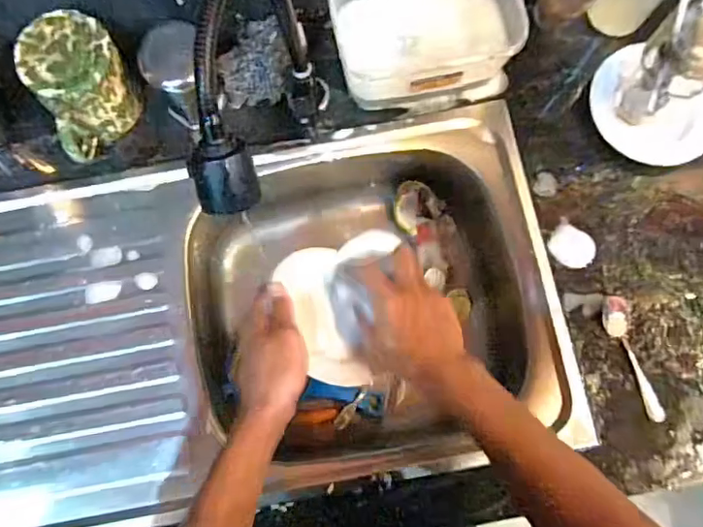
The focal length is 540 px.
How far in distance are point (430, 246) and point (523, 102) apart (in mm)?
205

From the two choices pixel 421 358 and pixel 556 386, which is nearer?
pixel 421 358

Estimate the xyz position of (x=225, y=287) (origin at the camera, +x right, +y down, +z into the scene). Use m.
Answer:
(-0.166, 0.032, 0.700)

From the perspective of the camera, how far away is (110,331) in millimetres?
599

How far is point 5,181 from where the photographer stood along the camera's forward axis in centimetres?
65.6

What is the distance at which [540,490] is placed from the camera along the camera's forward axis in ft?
1.45

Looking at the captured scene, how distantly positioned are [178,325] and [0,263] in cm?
22.1

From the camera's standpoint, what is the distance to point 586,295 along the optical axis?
616mm

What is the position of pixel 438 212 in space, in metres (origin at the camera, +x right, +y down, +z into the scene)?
(0.113, -0.065, 0.731)

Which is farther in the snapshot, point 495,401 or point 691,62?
point 691,62

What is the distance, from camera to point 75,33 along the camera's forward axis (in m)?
0.56

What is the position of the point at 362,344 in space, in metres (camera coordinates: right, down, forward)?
(0.010, 0.082, 0.540)

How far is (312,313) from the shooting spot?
1.830 ft

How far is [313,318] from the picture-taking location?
0.56 metres

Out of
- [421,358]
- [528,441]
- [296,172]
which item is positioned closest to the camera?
[528,441]

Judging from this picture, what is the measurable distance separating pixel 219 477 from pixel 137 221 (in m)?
0.33

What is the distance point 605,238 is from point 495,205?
12.5 centimetres

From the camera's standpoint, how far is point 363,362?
53.9 centimetres

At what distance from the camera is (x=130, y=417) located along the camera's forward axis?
1.920ft

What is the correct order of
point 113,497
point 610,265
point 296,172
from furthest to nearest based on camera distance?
point 296,172 → point 610,265 → point 113,497

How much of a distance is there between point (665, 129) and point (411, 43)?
0.30m

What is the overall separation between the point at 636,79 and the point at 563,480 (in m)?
0.46

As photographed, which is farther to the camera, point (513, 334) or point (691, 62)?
point (513, 334)
